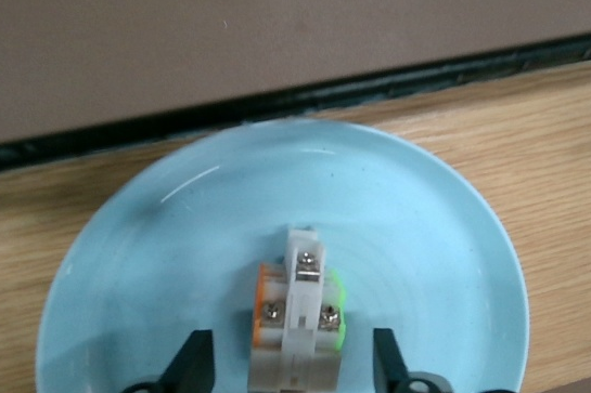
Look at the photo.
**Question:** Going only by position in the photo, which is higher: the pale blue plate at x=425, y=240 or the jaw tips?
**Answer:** the pale blue plate at x=425, y=240

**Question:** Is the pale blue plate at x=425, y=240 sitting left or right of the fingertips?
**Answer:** right

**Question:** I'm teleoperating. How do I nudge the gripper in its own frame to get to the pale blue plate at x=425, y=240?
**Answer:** 0.055 m right, 0.040 m up and 0.016 m forward

